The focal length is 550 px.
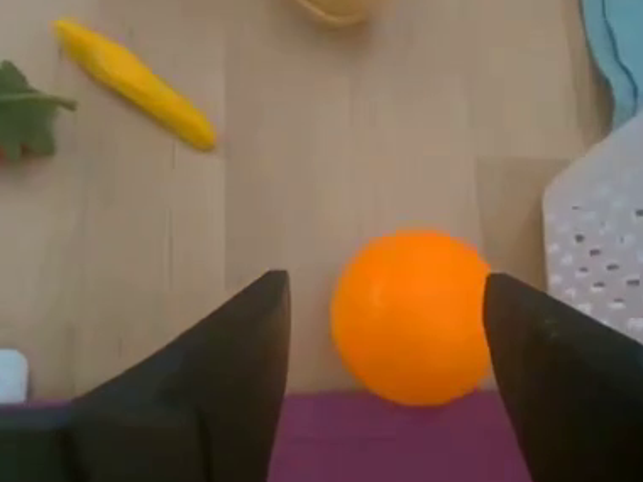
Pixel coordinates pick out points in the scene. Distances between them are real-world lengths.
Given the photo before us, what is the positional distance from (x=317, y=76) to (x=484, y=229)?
86 mm

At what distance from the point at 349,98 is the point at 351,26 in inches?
1.22

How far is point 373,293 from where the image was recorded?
0.521 ft

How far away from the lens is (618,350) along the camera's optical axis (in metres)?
0.07

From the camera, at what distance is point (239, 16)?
207 millimetres

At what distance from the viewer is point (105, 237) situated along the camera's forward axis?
0.617 feet

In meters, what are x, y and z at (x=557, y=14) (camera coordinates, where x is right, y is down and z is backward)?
(0.100, -0.096, -0.224)

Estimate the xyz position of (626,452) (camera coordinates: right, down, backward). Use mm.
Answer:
(35, 24, -63)

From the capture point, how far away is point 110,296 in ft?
0.61

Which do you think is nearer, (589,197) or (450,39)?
(589,197)

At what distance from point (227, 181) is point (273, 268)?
0.114 ft

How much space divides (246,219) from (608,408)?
14.5cm

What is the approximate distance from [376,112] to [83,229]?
11.2 cm

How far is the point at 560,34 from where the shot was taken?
0.732ft

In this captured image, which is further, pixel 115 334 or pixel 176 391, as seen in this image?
pixel 115 334

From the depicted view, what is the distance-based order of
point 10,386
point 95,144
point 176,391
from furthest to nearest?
point 95,144 → point 10,386 → point 176,391

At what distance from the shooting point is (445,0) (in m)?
0.22

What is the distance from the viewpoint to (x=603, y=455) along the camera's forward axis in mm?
68

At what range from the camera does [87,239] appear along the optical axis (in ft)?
0.61

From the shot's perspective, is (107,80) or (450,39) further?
(450,39)

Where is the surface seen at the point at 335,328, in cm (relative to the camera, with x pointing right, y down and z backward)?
(0.4, 2.6, -16.7)

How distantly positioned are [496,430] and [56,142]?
18.1cm

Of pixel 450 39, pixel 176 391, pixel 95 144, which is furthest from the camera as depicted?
pixel 450 39
